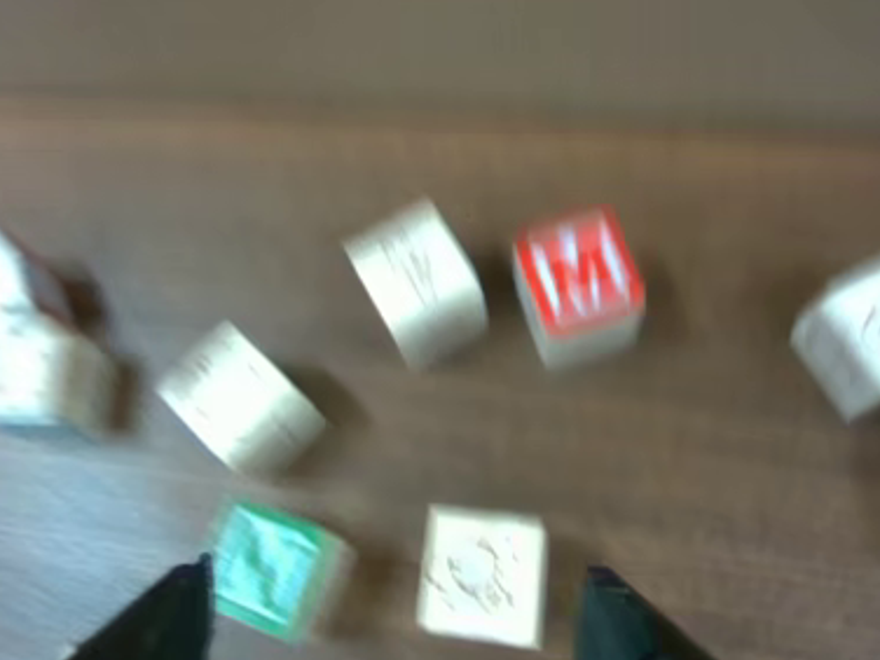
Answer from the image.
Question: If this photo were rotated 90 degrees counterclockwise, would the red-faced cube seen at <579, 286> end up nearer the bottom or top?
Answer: top

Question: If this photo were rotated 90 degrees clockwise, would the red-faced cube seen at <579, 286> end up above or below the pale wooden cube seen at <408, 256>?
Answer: below

